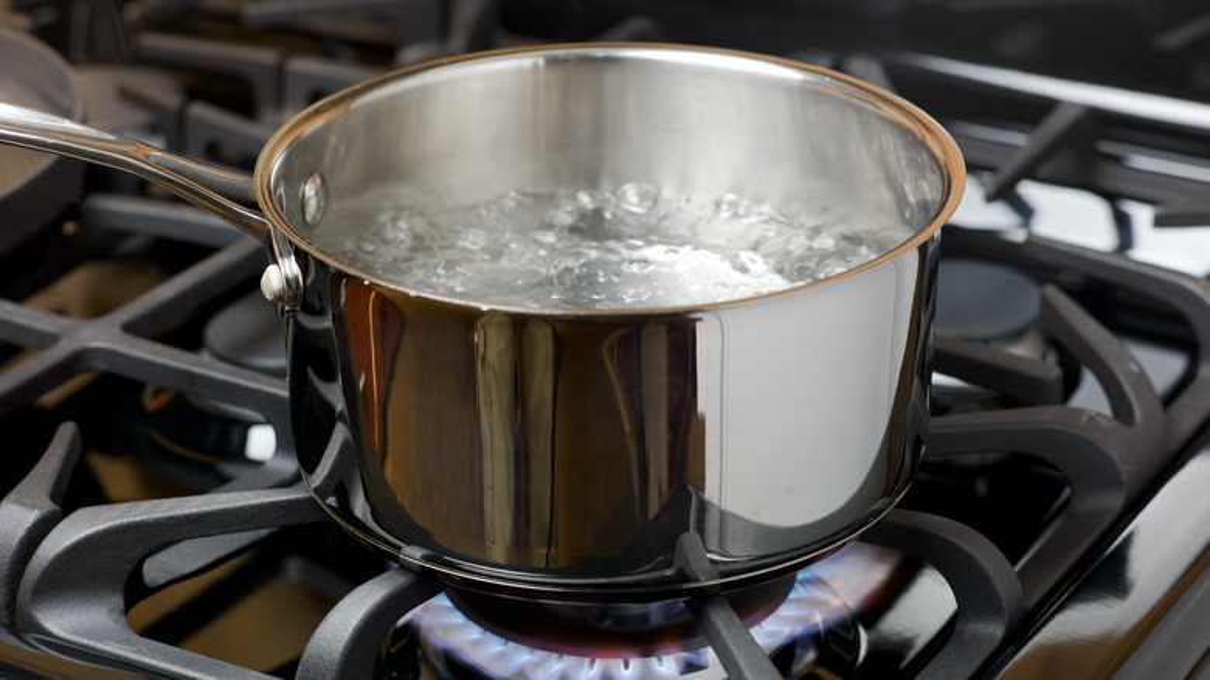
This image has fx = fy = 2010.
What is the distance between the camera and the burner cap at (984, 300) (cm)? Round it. 72 cm
